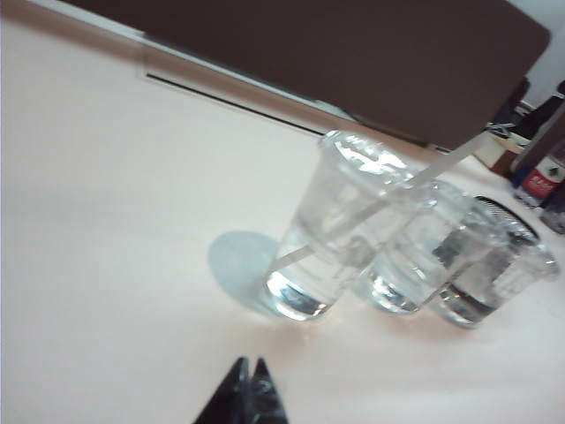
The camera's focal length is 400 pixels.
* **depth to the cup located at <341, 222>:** 11.3 inches.
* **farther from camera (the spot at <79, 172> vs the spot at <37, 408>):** The spot at <79, 172>.
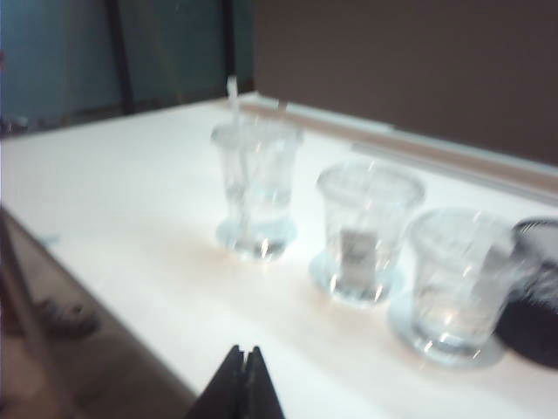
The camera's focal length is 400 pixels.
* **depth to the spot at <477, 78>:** 28.8 inches.
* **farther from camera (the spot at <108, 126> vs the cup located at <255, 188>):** The spot at <108, 126>.
